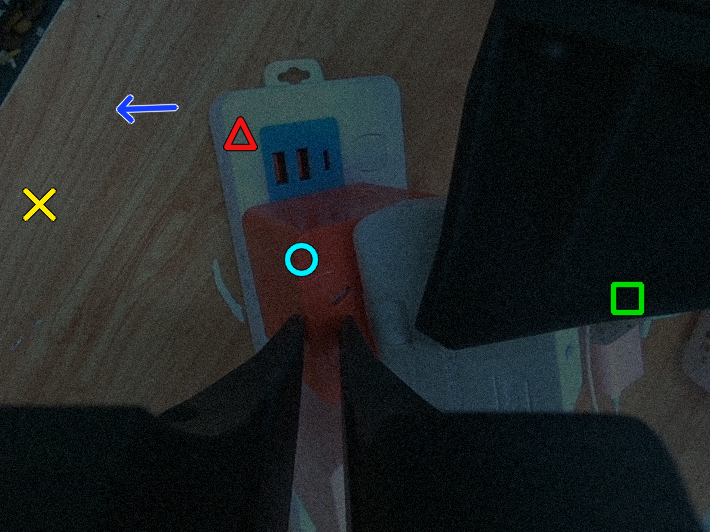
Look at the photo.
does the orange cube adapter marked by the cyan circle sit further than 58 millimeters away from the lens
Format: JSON {"answer": true}
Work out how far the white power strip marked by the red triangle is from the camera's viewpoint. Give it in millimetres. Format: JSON {"answer_mm": 176}
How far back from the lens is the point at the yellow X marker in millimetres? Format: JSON {"answer_mm": 179}
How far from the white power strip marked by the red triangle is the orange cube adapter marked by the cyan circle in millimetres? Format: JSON {"answer_mm": 65}
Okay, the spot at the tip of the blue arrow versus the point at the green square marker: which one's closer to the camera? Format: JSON {"answer": "point at the green square marker"}
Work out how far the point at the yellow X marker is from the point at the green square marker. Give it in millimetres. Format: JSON {"answer_mm": 197}
